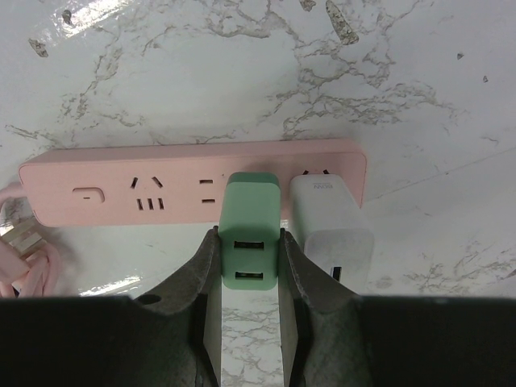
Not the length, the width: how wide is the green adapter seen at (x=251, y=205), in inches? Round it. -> ~1 in
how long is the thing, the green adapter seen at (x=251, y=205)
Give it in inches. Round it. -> ~2 in
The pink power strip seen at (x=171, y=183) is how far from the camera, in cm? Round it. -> ~18 cm
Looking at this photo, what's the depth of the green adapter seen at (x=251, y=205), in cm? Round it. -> ~14 cm
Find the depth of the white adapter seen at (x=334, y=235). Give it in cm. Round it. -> ~13 cm
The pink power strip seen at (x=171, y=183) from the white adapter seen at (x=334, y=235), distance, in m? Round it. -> ~0.10 m
